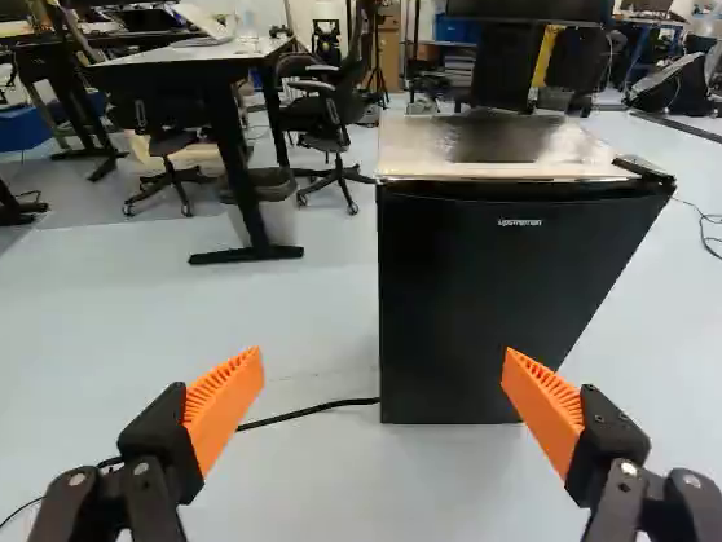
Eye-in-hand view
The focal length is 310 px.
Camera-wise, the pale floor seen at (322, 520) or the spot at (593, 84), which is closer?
The pale floor seen at (322, 520)
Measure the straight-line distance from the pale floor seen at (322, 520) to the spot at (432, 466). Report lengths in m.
0.31 m
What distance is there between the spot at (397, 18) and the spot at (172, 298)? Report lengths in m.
4.76 m
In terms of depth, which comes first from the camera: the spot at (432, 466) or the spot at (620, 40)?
The spot at (432, 466)
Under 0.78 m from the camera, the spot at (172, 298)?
Nope
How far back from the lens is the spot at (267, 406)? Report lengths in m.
0.97 m
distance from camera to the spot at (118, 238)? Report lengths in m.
1.79 m
